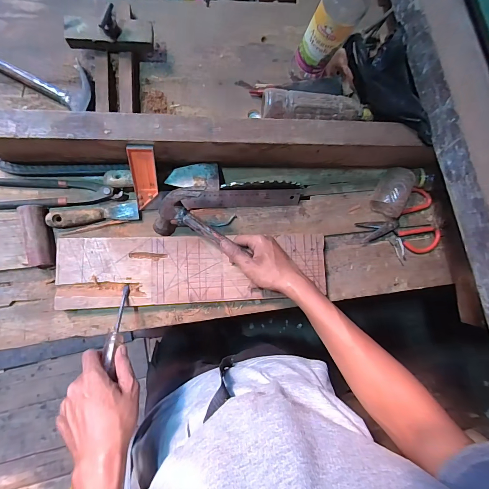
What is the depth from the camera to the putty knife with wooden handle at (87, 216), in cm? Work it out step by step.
Edges: (45, 220), (139, 210)
Physical span across the view ≈ 16.6 cm
Span in the image = √((139 − 45)² + (220 − 210)²) = 95 px
Focal length ≈ 310 px
Distance = focal length × physical span ÷ span in the image = 310 × 16.6 ÷ 95 = 54.2 cm
